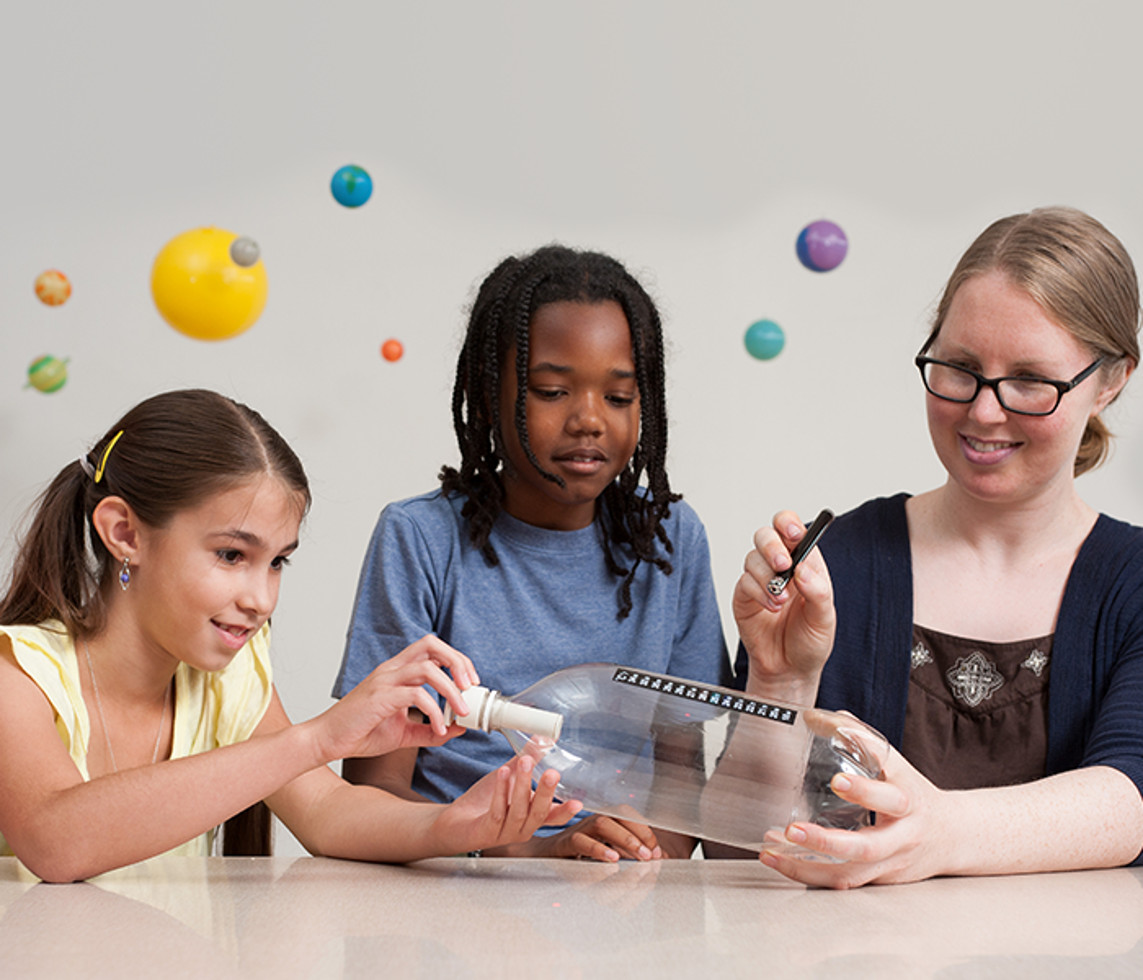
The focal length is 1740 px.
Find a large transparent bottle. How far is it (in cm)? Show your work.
Location: (684, 752)
Opposite edges: (446, 712), (874, 778)
Apparent size = √((874 - 446)² + (778 - 712)²) = 433 px
Physical size ≈ 30.4 cm
Depth = focal length × physical size / apparent size = 1740 × 30.4 / 433 = 122.2 cm
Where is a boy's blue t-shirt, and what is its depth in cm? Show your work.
Location: (523, 611)
Opposite edges: (353, 618), (716, 608)
Apparent size = √((716 - 353)² + (618 - 608)²) = 363 px
Physical size ≈ 31.0 cm
Depth = focal length × physical size / apparent size = 1740 × 31.0 / 363 = 148.6 cm
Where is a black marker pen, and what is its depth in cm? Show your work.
Location: (800, 552)
Opposite edges: (771, 593), (830, 510)
Apparent size = √((830 - 771)² + (593 - 510)²) = 102 px
Physical size ≈ 7.4 cm
Depth = focal length × physical size / apparent size = 1740 × 7.4 / 102 = 126.2 cm
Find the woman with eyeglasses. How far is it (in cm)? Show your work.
Location: (985, 590)
Opposite edges: (936, 874), (1049, 208)
Apparent size = √((1049 - 936)² + (874 - 208)²) = 676 px
Physical size ≈ 52.9 cm
Depth = focal length × physical size / apparent size = 1740 × 52.9 / 676 = 136.2 cm
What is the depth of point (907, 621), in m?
1.417
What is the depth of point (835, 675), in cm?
143.0
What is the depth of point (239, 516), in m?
1.315
